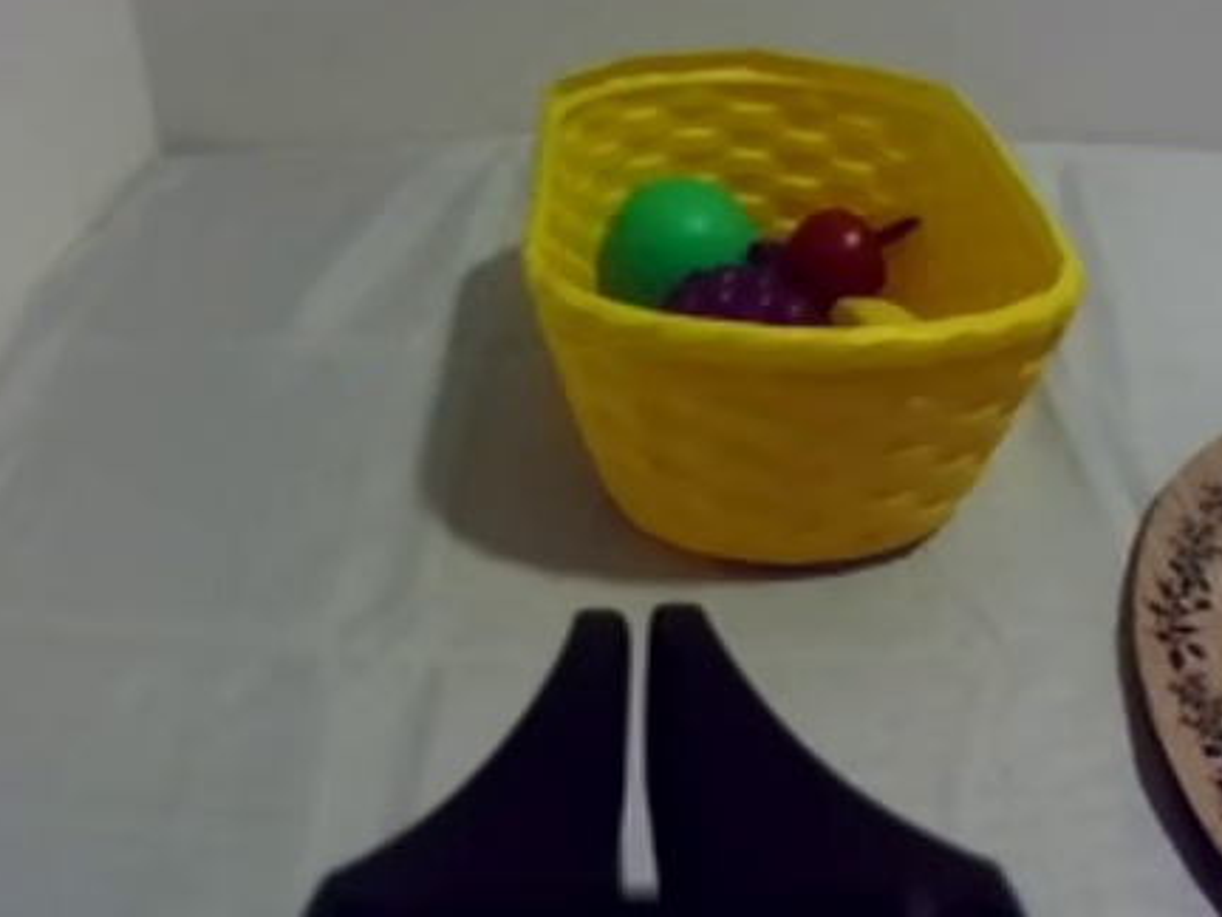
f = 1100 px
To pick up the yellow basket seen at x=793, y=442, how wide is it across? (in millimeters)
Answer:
About 169 mm.
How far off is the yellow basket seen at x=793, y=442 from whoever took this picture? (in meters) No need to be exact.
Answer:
About 0.34 m.
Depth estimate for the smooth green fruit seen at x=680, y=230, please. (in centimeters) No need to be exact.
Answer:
About 47 cm.
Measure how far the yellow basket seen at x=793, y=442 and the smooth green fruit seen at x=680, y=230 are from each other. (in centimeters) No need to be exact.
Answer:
About 15 cm.
